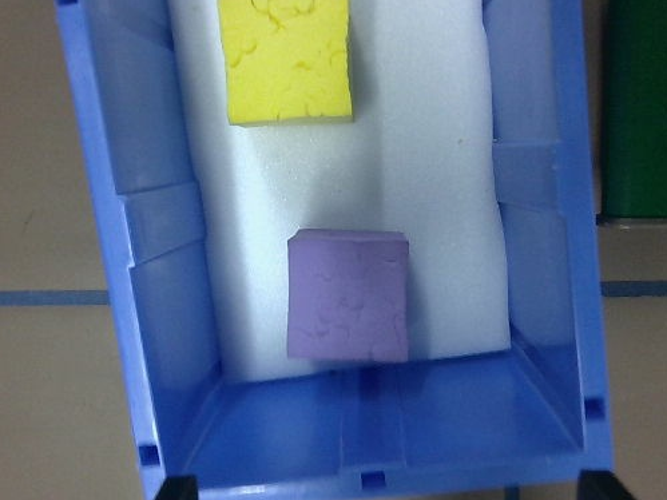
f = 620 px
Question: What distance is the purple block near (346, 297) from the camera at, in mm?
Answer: 300 millimetres

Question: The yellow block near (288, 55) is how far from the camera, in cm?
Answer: 28.6 centimetres

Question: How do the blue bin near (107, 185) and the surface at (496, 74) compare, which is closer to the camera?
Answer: The blue bin near (107, 185)

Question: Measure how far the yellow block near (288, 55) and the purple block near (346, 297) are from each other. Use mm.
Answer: 116 millimetres

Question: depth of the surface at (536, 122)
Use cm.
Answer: 26.8 centimetres

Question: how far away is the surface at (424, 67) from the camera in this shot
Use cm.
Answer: 34.0 centimetres

